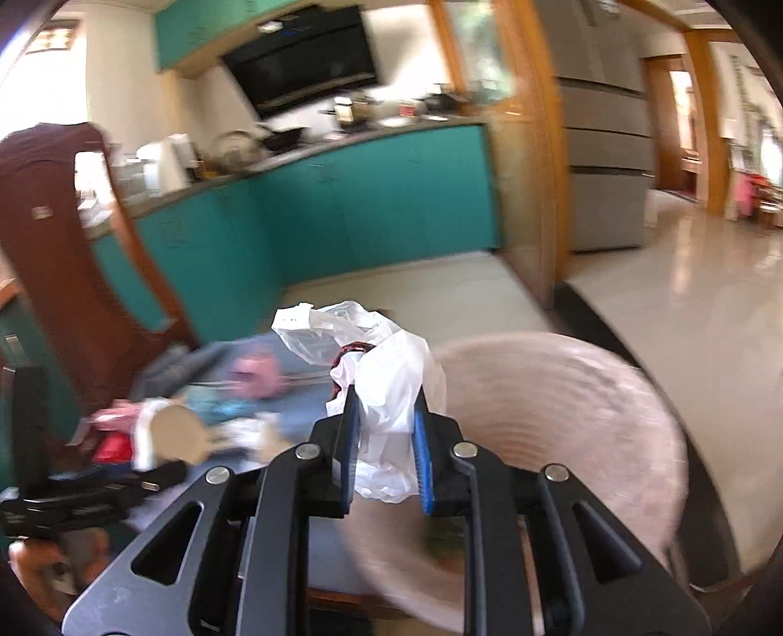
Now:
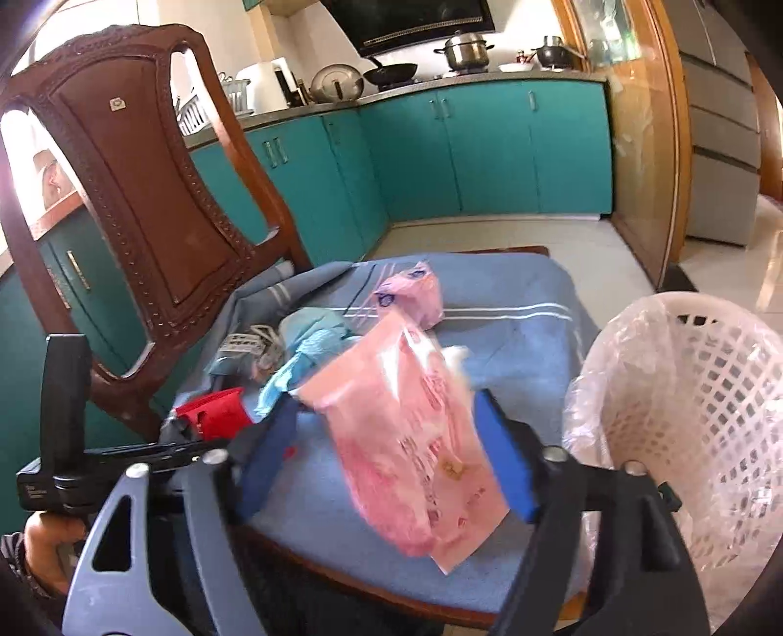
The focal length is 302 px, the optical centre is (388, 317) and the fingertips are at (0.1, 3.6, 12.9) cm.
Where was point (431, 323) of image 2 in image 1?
[280, 391]
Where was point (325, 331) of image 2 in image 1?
[201, 403]
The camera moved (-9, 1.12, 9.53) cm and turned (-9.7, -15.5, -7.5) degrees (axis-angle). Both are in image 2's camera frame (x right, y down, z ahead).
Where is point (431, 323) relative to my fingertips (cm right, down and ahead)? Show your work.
Match in image 1: (280, 391)
Lens distortion: too large to triangulate
Estimated depth ≈ 28.8 cm
Right of the camera = (x − centre x) × depth / focal length = (431 − 388) × 28.8 / 302 = 4.1 cm
Down from the camera = (y − centre y) × depth / focal length = (323 − 317) × 28.8 / 302 = 0.6 cm
Offset = (right, down, depth) − fingertips = (4.1, 0.6, 28.8) − (0.1, 3.6, 12.9) = (4.0, -3.0, 15.9) cm
Between the fingers? no
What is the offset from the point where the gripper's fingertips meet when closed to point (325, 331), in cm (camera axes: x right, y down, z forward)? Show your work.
Match in image 1: (201, 403)
Lens distortion: too large to triangulate
Estimated depth ≈ 28.2 cm
Right of the camera = (x − centre x) × depth / focal length = (325 − 388) × 28.2 / 302 = -5.9 cm
Down from the camera = (y − centre y) × depth / focal length = (331 − 317) × 28.2 / 302 = 1.3 cm
Offset = (right, down, depth) − fingertips = (-5.9, 1.3, 28.2) − (0.1, 3.6, 12.9) = (-6.0, -2.3, 15.3) cm
Between the fingers? no
